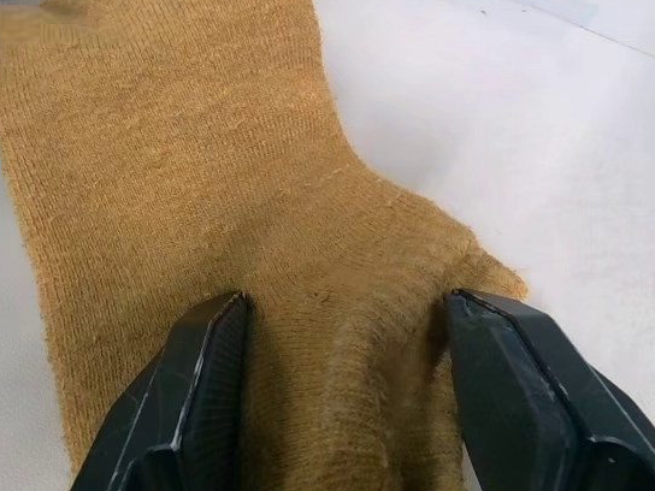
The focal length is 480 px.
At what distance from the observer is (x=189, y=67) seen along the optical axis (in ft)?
0.381

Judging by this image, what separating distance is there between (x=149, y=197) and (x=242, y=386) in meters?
0.048

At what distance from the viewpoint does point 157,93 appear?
0.114 m

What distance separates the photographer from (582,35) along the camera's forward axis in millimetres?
191

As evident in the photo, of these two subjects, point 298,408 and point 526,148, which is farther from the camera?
point 526,148

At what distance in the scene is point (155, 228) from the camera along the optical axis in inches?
4.05

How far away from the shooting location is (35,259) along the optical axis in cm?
9.3

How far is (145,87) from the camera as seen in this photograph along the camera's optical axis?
113 mm

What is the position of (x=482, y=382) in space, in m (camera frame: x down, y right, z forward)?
(0.021, 0.024, 0.075)

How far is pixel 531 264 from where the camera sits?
0.120 metres

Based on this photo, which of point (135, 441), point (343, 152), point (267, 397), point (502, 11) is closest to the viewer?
point (135, 441)

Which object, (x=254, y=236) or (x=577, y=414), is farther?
(x=254, y=236)

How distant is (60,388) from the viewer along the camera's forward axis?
85 millimetres

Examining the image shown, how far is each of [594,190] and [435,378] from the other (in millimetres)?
83

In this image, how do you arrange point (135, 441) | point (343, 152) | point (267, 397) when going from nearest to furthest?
point (135, 441)
point (267, 397)
point (343, 152)

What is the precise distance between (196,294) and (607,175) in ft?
0.402

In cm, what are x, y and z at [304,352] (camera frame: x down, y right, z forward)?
(2.0, -0.4, 8.7)

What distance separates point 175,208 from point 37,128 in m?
0.036

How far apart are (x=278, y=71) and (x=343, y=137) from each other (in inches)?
0.96

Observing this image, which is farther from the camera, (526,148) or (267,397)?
(526,148)

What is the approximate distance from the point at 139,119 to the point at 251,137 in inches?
1.06

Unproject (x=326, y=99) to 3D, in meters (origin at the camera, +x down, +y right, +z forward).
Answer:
(-0.038, 0.000, 0.123)

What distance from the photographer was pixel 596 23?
19.5cm
